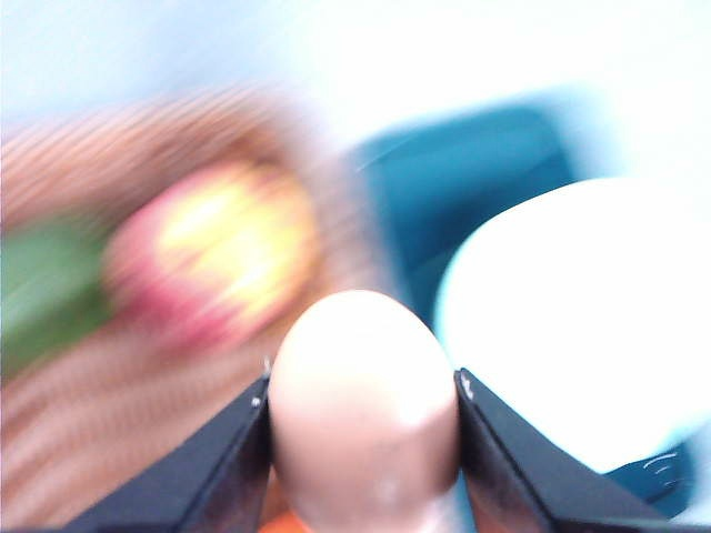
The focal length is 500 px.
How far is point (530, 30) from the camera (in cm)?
37.0
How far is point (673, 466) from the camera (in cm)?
31.0
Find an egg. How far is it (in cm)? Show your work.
Position in the image: (363, 394)
Edge pixels: (270, 411), (457, 411)
Size in the image = 457 − 270 = 187 px
Physical size ≈ 4.1 cm
Distance = focal length × physical size / size in the image = 500 × 4.1 / 187 = 11.0 cm
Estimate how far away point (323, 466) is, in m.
0.103
